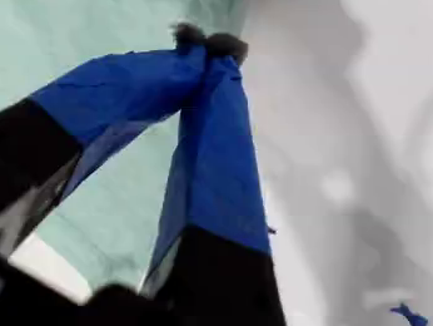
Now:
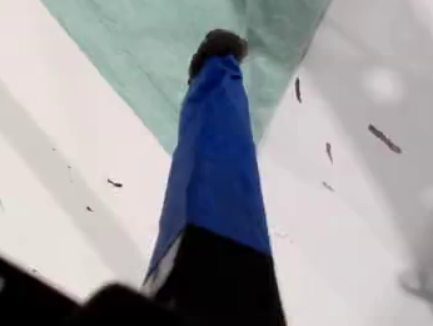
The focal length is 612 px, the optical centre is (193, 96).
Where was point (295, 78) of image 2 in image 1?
hidden
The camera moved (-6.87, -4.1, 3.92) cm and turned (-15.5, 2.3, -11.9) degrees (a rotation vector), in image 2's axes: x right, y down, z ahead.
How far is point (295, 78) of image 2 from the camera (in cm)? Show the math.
In image 1: hidden, so can't triangulate
Estimated depth: about 26.5 cm
